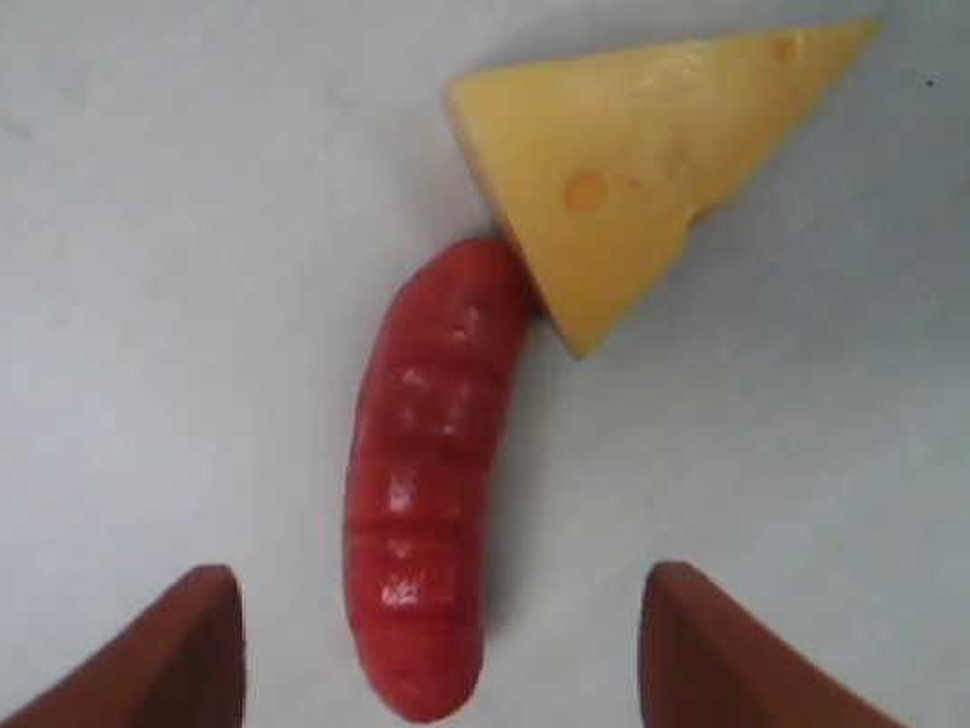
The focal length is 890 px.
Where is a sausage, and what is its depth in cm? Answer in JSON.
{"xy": [426, 492], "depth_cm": 16.1}
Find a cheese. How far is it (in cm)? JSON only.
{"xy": [634, 164], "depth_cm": 14.7}
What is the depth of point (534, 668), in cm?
20.5
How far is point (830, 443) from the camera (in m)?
0.20
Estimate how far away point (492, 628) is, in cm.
20.1
